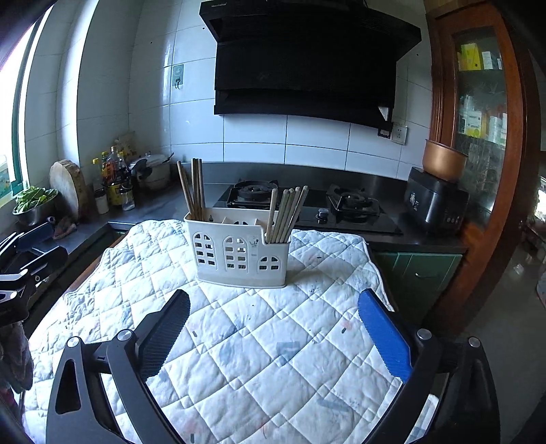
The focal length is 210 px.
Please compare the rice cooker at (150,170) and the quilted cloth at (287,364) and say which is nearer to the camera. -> the quilted cloth
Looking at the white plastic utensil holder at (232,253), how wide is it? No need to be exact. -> 18 cm
